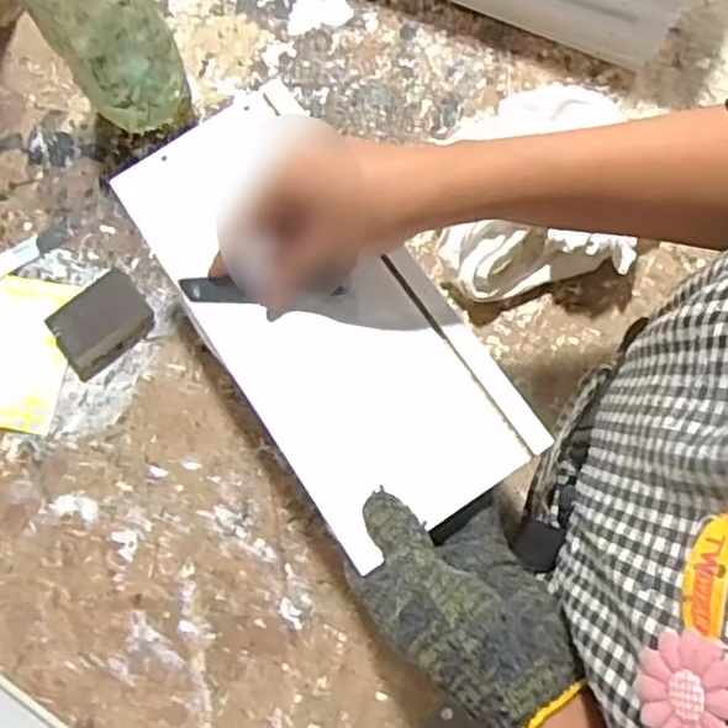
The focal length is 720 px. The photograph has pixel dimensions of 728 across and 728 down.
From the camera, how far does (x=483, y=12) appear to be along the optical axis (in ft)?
1.923

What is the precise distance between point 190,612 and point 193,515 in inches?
2.62

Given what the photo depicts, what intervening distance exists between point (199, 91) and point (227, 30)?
0.059 meters

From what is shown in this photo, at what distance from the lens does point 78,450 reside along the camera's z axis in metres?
0.533

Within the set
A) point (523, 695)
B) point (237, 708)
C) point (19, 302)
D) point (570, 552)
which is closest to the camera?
point (523, 695)

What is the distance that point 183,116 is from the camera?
0.591 metres

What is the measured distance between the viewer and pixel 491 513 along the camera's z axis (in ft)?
1.357

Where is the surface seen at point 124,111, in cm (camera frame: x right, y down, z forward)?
(-18.3, -19.3, 55.1)

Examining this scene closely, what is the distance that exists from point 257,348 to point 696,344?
242 mm

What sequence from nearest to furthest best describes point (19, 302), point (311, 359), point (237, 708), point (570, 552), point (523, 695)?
point (523, 695) → point (570, 552) → point (311, 359) → point (237, 708) → point (19, 302)

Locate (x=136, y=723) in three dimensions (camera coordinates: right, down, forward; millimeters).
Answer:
(-153, 242, 485)

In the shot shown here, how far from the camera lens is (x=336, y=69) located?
591 mm

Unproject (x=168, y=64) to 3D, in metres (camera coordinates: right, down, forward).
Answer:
(-0.152, -0.233, 0.562)

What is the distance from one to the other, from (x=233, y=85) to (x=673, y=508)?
482 millimetres

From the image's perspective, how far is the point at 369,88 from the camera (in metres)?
0.585

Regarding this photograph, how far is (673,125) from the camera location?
1.168 feet

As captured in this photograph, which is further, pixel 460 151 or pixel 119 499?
pixel 119 499

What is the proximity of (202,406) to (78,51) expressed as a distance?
25.8cm

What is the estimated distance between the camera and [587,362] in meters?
0.523

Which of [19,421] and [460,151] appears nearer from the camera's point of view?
[460,151]

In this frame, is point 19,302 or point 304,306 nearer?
point 304,306

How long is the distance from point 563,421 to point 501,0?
13.42 inches

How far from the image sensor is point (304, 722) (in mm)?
482
